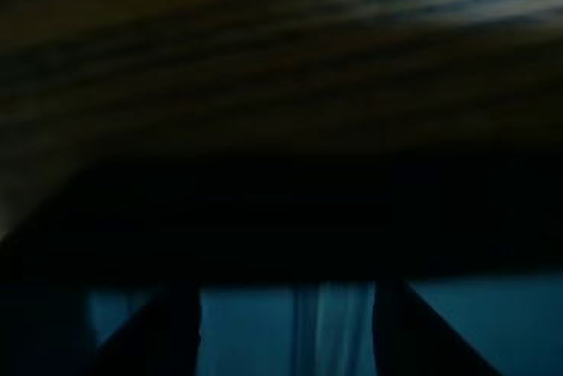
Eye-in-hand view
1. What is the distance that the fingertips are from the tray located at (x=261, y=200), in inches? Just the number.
0.8
